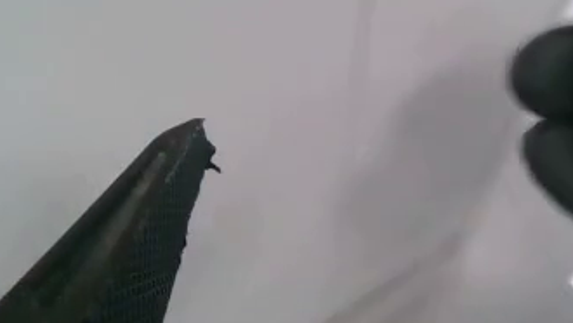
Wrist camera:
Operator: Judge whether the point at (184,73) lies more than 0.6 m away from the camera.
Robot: no
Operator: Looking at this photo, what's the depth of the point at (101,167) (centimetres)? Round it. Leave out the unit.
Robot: 28
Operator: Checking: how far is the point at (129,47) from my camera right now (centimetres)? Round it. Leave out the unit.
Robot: 26
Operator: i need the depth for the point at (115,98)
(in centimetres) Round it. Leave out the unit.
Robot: 27
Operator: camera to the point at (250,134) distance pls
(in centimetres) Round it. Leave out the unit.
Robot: 33
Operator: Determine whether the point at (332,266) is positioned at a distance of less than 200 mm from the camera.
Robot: no
